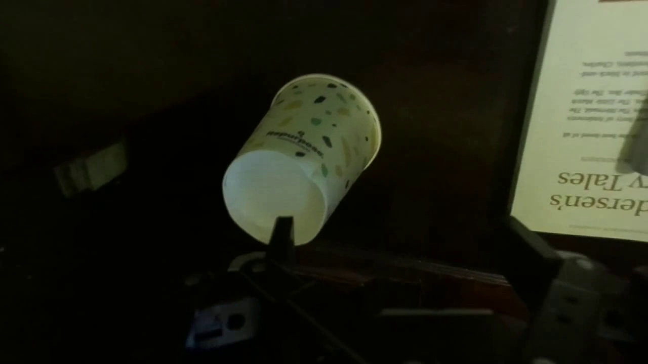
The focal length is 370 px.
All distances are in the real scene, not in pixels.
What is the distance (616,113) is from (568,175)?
0.046 m

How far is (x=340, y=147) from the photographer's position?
21.9 cm

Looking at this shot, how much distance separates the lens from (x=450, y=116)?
0.267 meters

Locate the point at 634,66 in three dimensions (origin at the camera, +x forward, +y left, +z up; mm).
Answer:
(207, -172, 66)

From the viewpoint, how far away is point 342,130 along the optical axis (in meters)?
0.229

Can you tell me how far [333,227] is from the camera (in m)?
0.341

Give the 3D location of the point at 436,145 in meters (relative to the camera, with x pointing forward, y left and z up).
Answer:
(0.280, -0.083, 0.030)

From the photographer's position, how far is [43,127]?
37.1cm

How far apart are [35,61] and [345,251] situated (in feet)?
1.081

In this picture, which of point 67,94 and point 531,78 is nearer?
point 531,78

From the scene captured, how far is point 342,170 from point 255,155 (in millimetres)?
51

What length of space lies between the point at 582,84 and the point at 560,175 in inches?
2.41

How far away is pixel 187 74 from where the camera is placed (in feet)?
0.997

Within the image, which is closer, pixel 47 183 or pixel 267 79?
pixel 47 183

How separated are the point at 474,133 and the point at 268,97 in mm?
159

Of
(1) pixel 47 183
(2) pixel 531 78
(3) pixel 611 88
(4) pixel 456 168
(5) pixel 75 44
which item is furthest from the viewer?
(5) pixel 75 44

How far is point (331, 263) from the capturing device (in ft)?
1.161

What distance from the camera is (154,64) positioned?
0.306 metres

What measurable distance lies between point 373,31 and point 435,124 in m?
0.080

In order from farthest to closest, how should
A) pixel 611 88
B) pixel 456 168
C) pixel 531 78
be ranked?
pixel 456 168 > pixel 531 78 > pixel 611 88

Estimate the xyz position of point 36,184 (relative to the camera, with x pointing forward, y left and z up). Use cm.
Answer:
(17.6, 13.7, 0.0)

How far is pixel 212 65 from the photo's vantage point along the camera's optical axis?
0.294m

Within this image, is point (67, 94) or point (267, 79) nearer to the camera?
point (267, 79)
